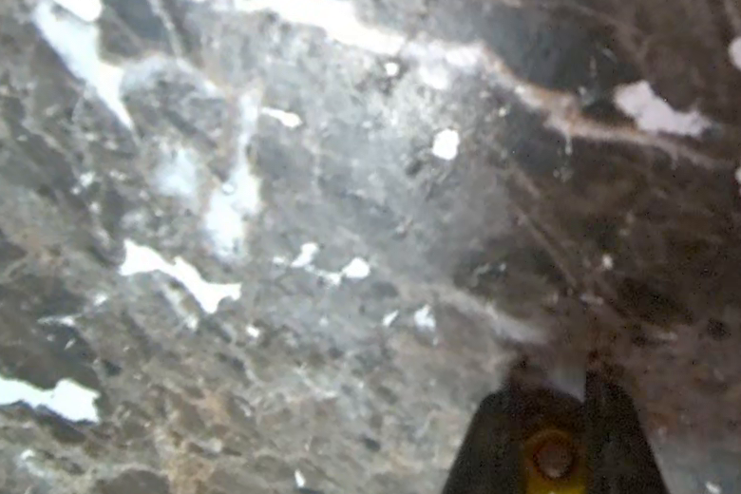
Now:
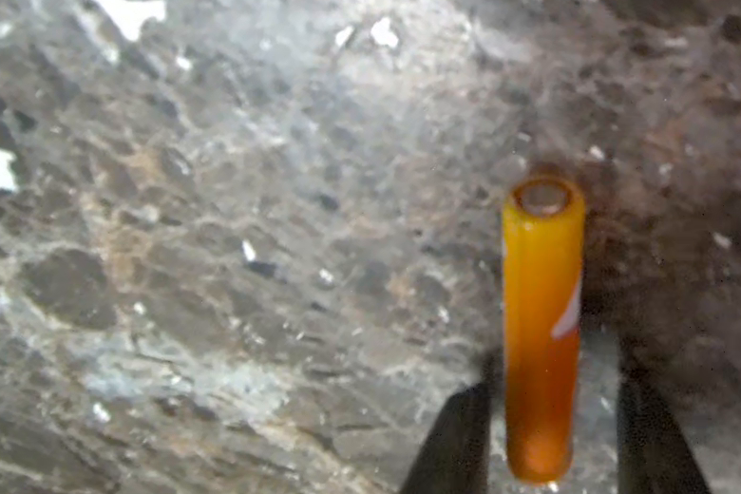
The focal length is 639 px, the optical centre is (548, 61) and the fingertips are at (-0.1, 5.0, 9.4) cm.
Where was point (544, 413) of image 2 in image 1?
out of view
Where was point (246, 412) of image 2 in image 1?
out of view
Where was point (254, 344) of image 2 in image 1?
out of view
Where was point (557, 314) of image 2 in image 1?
out of view
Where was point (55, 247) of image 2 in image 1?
[127, 468]
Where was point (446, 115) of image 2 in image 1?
[475, 381]
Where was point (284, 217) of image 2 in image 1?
[332, 453]
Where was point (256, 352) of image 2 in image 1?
out of view
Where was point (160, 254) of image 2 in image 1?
[220, 477]
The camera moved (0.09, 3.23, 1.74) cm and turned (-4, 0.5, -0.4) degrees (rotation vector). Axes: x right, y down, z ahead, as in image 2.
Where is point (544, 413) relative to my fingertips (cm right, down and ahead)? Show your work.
Match in image 1: out of view, so can't triangulate
Estimated depth: about 8.8 cm
Right of the camera: about -0.1 cm
Down from the camera: about 4.5 cm
From the fingertips = (right, down, depth) - fingertips = (-0.1, 4.5, 8.8) - (-0.1, 5.0, 9.4) = (0.0, -0.5, -0.6) cm
Would the fingertips close on that exact spot? yes
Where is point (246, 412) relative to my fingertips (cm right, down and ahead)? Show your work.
Match in image 1: out of view, so can't triangulate
Estimated depth: about 10.9 cm
Right of the camera: about -5.2 cm
Down from the camera: about 5.6 cm
From the fingertips = (right, down, depth) - fingertips = (-5.2, 5.6, 10.9) - (-0.1, 5.0, 9.4) = (-5.1, 0.6, 1.5) cm
Would the fingertips close on that exact spot? no
